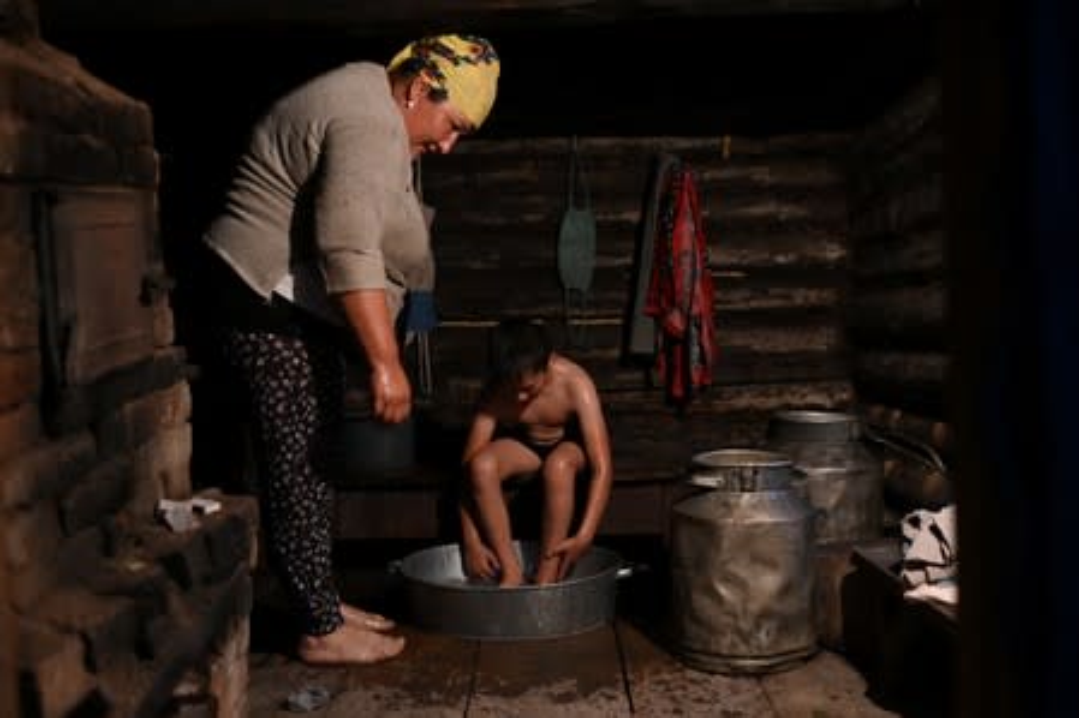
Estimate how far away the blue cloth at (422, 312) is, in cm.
717.0
